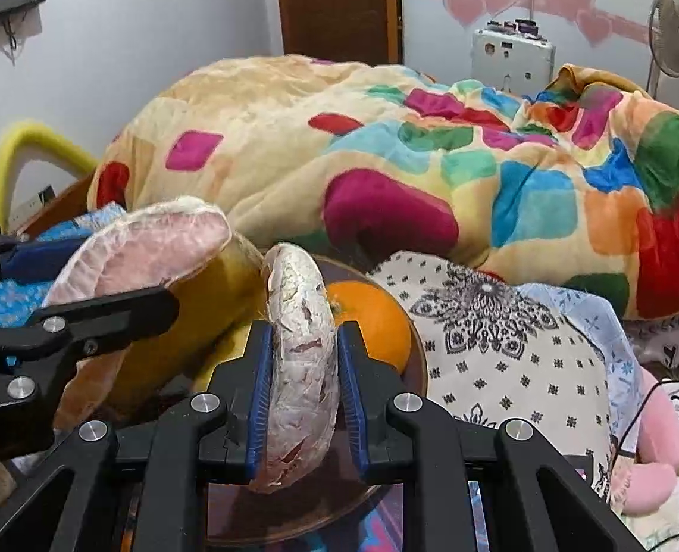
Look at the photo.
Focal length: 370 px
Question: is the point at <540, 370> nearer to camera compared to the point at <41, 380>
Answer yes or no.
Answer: no

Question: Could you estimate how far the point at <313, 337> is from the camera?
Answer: 11.4 cm, roughly.

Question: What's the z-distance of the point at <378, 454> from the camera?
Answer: Its depth is about 7.3 cm.

